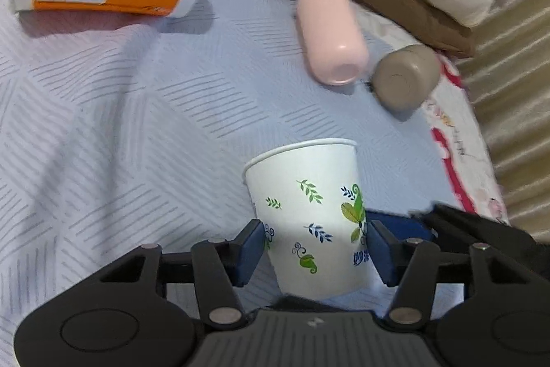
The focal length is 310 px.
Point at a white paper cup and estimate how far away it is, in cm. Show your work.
Position in the image: (306, 193)
Edges: (298, 143), (321, 299)
Apparent size = √((321 - 298)² + (299 - 143)²) = 158 px
Physical size ≈ 7.8 cm
Depth = focal length × physical size / apparent size = 310 × 7.8 / 158 = 15.3 cm
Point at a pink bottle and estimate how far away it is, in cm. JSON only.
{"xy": [335, 46], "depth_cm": 27.2}
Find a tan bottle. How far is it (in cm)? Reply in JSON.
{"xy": [404, 78], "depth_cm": 34.1}
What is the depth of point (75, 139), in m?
0.131
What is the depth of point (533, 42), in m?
0.886
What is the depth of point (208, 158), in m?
0.192
